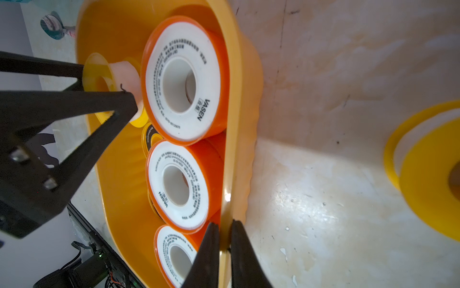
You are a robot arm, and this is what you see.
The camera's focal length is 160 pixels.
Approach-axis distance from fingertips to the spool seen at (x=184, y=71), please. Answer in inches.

2.4 inches

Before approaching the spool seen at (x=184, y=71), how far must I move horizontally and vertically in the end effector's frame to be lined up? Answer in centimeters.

3.0 centimeters to the left and 7.7 centimeters up

